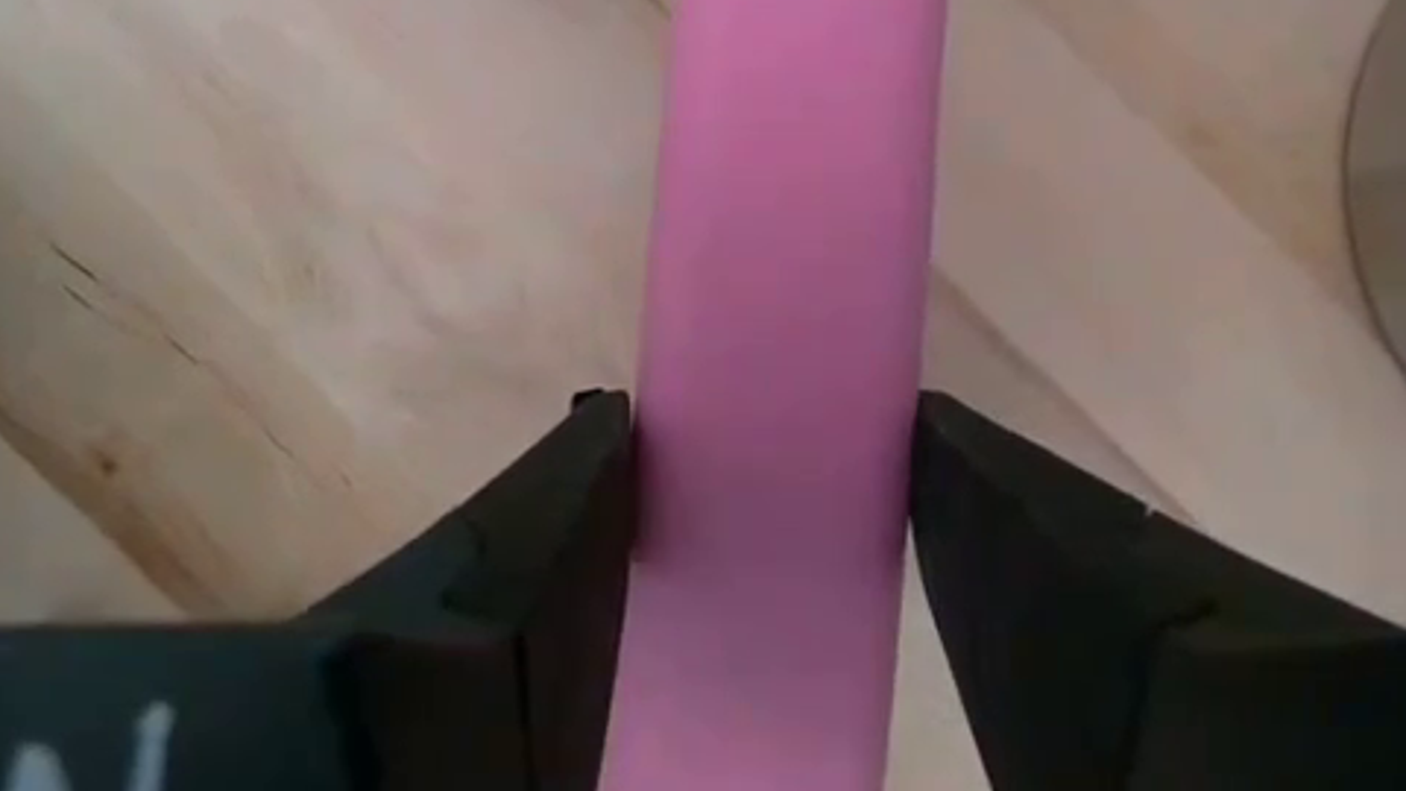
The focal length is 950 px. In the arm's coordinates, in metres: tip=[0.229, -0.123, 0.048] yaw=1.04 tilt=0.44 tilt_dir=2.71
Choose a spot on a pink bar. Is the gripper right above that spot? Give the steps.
Pink bar: pixel (795, 183)
Going straight down, the gripper lands at: (778, 444)
Error right in the picture ≈ 0.002 m
Error up in the picture ≈ 0.028 m
Picture right, in the arm's axes = (cos(yaw), sin(yaw)) = (cos(1.04), sin(1.04)) = (0.506, 0.862)
Picture up, in the arm's axes = (-sin(yaw), cos(yaw)) = (-0.862, 0.506)
Move = error right * picture right + error up * picture up = 0.002 * (0.506, 0.862) + 0.028 * (-0.862, 0.506) = (-0.023, 0.016) m
Target = tip + move = (0.229, -0.123) + (-0.023, 0.016) = (0.206, -0.107) m
Distance to move = sqrt((-0.023)^2 + 0.016^2) = 0.028 m
Lined up (within 0.02 m)? 0.028 >= 0.02, so no
